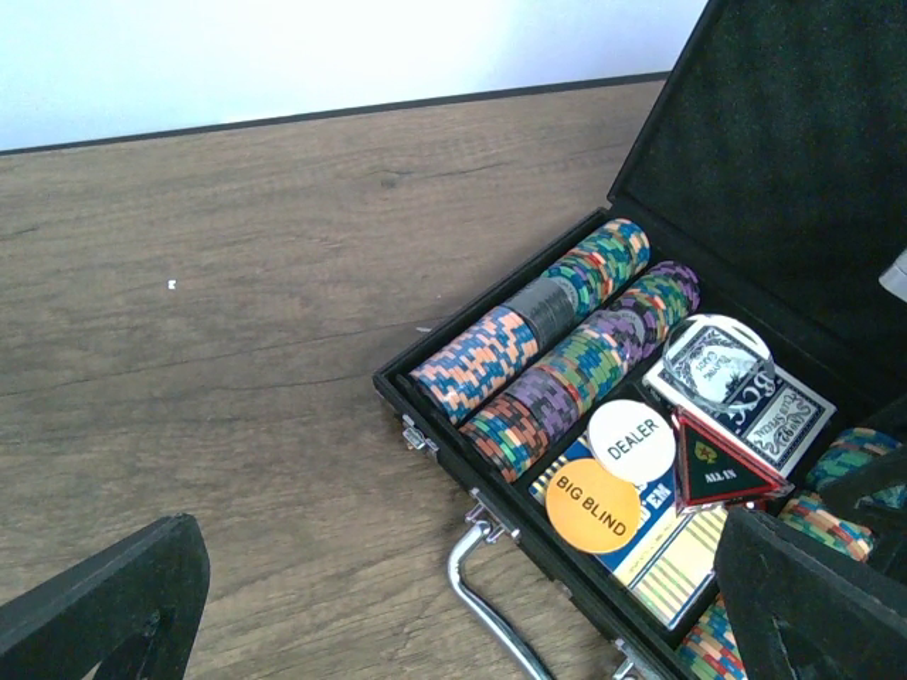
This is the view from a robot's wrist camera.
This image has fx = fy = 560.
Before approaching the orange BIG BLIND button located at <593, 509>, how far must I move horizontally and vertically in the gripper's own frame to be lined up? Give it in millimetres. right 65 millimetres, then down 117 millimetres
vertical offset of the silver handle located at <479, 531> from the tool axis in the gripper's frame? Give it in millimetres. down 138 millimetres
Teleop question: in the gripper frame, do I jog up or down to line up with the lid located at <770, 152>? up
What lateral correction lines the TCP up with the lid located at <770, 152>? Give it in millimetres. right 176 millimetres
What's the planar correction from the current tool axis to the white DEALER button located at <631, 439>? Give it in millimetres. right 90 millimetres, then down 96 millimetres
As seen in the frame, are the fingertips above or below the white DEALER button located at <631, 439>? below
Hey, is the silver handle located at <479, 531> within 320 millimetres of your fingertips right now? yes
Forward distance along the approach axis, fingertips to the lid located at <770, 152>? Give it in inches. approx. 10.1 inches
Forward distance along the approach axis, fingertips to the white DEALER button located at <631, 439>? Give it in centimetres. approx. 17.2 centimetres
